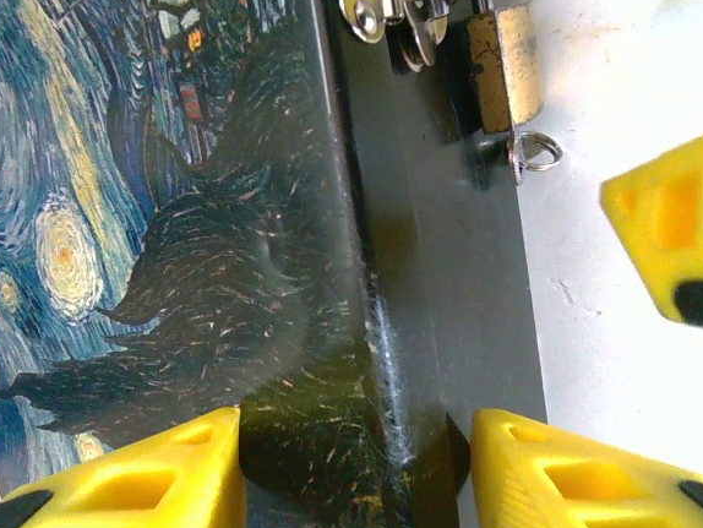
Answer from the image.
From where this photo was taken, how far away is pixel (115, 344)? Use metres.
About 0.107 metres.
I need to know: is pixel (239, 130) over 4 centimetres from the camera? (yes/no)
Yes.
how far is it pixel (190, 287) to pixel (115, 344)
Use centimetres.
About 3.4 centimetres.
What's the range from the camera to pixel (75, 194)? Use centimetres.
About 10.6 centimetres.
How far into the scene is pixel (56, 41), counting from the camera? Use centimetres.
About 10.0 centimetres.
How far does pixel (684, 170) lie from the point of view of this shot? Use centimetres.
About 6.4 centimetres.
